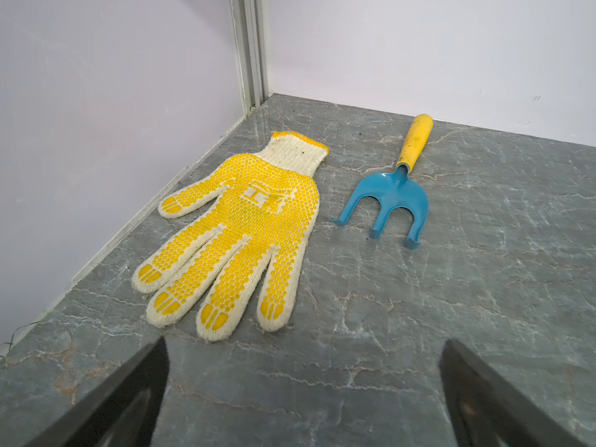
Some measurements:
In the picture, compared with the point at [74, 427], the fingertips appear higher.
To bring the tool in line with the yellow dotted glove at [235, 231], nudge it left.
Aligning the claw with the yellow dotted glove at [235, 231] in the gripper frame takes 55 mm to the left and 50 mm down.
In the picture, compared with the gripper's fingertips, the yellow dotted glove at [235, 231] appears higher.
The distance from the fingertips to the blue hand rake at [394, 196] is 211 mm.
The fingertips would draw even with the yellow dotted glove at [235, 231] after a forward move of 151 mm.
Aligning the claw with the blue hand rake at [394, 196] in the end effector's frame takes 97 mm to the right and 33 mm down.
